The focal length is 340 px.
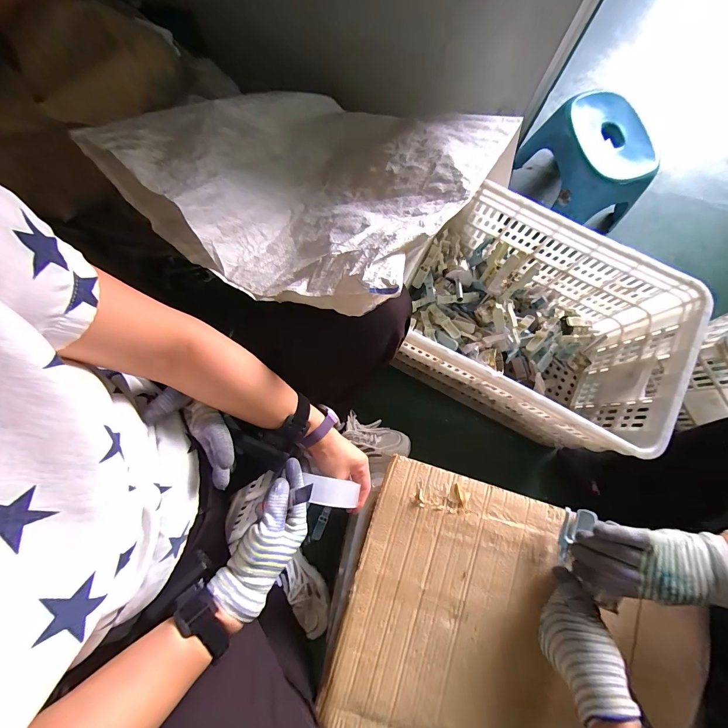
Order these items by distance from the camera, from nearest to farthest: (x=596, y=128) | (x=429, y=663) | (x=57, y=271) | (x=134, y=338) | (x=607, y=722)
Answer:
(x=57, y=271)
(x=134, y=338)
(x=607, y=722)
(x=429, y=663)
(x=596, y=128)

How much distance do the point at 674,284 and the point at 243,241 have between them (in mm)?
782

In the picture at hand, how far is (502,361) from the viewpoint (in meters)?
0.728

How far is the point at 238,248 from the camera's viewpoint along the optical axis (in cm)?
49.6

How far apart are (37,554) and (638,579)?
57.7 cm

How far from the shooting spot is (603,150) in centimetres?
80.0

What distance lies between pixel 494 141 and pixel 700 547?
2.062 feet

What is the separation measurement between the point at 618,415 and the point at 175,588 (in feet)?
2.610

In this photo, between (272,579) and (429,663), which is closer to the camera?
(272,579)

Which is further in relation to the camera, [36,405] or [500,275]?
[500,275]

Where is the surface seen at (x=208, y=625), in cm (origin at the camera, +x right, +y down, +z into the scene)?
(-15.6, 26.4, 33.7)

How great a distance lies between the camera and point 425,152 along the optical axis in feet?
1.764

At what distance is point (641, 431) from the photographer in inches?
23.89

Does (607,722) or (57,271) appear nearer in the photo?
(57,271)

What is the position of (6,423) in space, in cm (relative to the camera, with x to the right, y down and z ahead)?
(-20.6, 3.5, 19.3)

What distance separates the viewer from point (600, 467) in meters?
0.762

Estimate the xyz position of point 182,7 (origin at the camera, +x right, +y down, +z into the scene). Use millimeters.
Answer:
(-379, -747, 701)

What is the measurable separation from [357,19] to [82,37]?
481mm

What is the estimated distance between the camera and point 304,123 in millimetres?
640

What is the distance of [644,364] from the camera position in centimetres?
68.0

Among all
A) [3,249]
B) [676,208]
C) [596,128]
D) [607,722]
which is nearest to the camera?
[3,249]

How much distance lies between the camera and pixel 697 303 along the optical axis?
2.070ft

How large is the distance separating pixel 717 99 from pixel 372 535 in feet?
5.489
